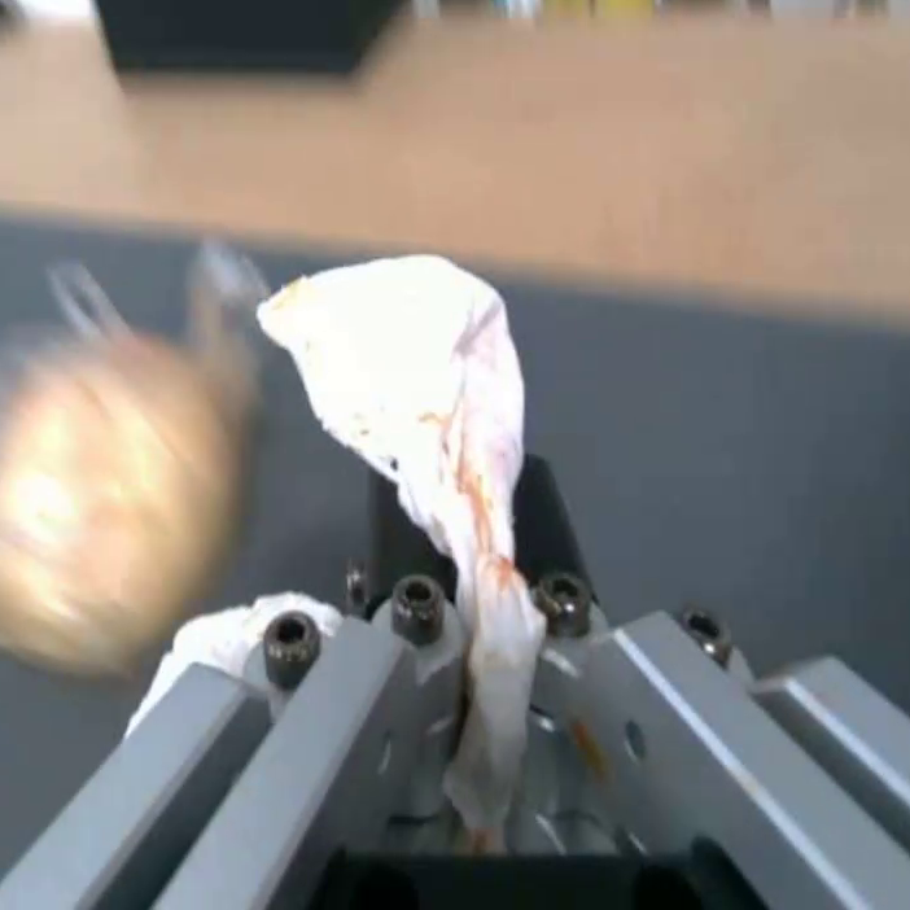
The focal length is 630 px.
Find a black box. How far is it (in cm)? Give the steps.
Location: (206, 23)
Edges: (101, 24), (384, 24)
Size in pixels = 384 - 101 = 283 px
Real size ≈ 20.1 cm
Distance = focal length × real size / size in pixels = 630 × 20.1 / 283 = 44.7 cm
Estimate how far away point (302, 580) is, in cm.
17.6
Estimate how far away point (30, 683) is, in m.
0.168
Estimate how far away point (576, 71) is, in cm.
34.7
